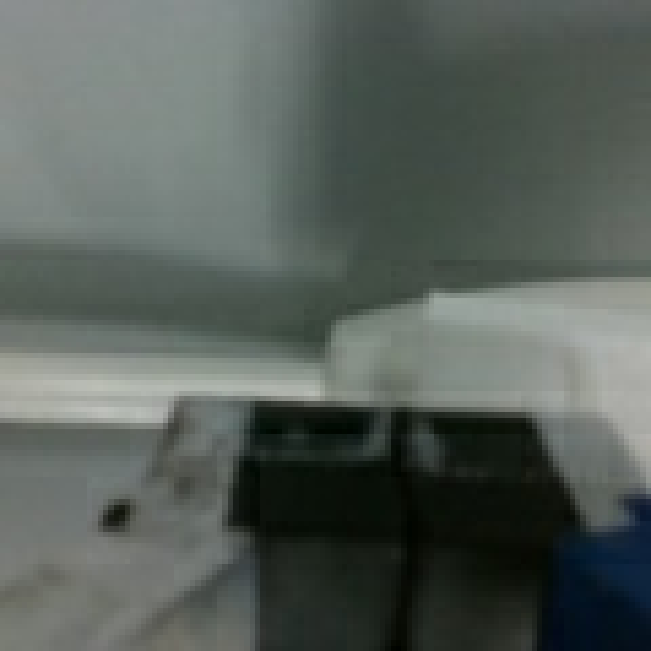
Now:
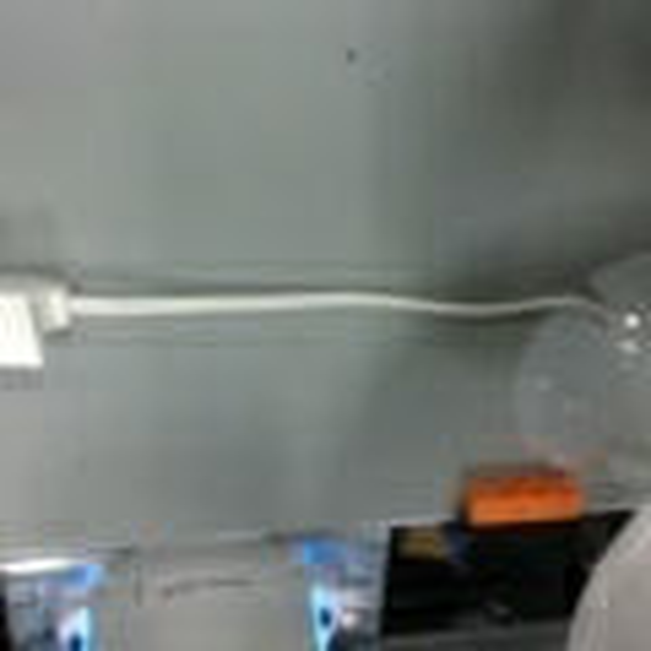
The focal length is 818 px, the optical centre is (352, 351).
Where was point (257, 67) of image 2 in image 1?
out of view
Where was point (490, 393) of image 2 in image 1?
out of view
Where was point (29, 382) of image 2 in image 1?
out of view
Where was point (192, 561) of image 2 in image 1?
out of view
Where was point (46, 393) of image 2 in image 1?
out of view
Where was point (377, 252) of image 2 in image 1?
out of view
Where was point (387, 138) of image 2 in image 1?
out of view
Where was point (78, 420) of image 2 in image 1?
out of view
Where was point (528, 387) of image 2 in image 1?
out of view
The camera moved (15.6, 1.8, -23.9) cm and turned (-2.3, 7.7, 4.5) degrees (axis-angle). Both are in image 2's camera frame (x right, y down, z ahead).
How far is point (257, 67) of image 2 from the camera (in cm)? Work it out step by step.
Match in image 1: out of view, so can't triangulate
Depth ≈ 30.4 cm
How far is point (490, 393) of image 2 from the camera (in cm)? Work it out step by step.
Match in image 1: out of view, so can't triangulate
Depth ≈ 38.9 cm
